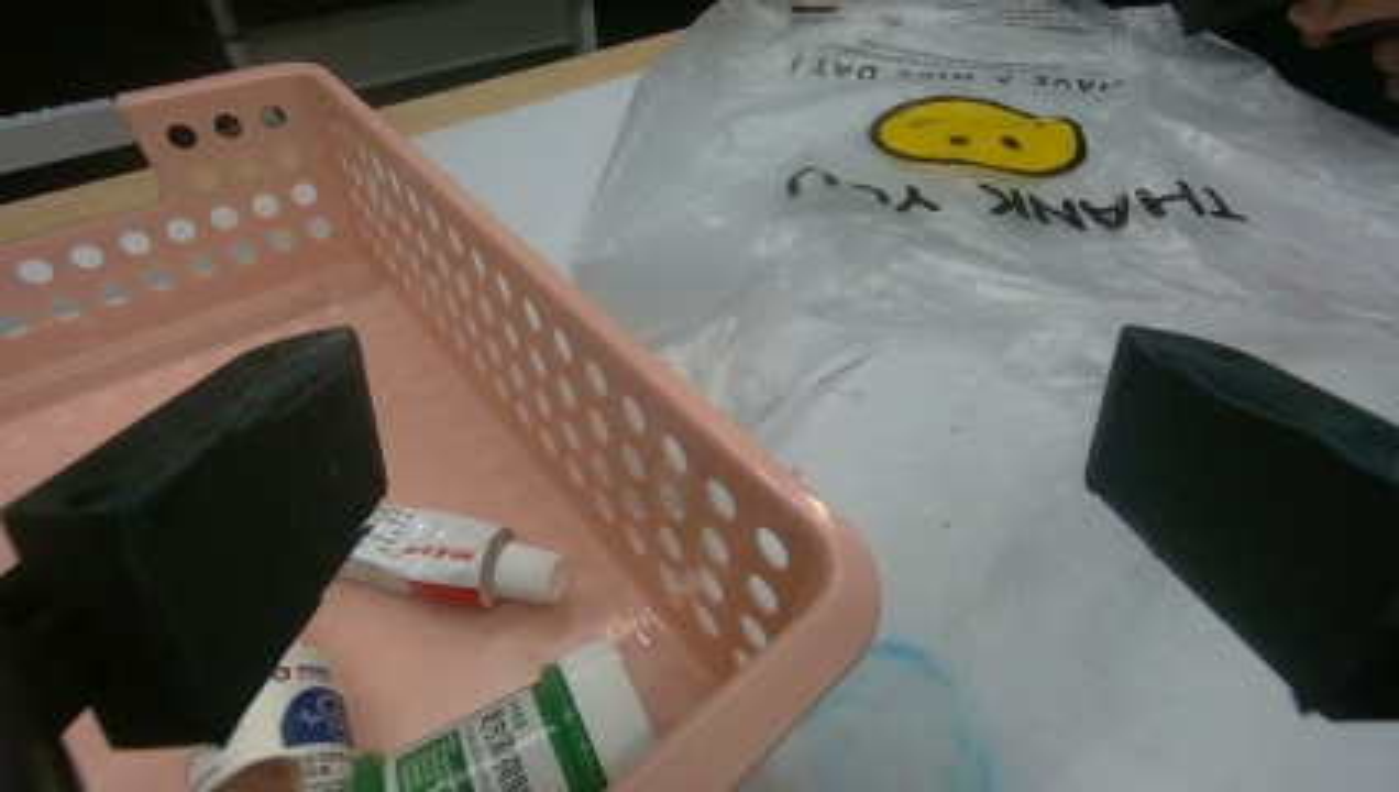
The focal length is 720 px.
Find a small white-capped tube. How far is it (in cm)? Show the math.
Pixel: (430, 552)
Edge pixels: (450, 598), (465, 517)
Size in the image = √((465 − 450)² + (598 − 517)²) = 82 px
Physical size ≈ 2.1 cm
Distance from the camera = focal length × physical size ÷ size in the image = 720 × 2.1 ÷ 82 = 18.4 cm
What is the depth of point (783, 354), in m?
0.275
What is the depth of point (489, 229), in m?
0.187
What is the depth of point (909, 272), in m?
0.313
